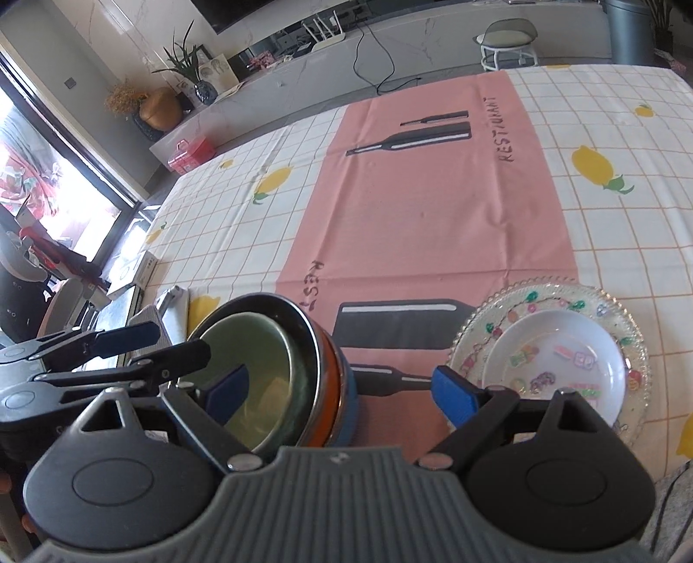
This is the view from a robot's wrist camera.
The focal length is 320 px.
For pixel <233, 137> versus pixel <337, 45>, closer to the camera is pixel <337, 45>.
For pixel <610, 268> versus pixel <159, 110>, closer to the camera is pixel <610, 268>.
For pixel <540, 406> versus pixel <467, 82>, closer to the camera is pixel <540, 406>.
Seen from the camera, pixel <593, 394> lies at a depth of 15.1 centimeters.
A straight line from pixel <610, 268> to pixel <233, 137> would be 219.0 centimeters long.
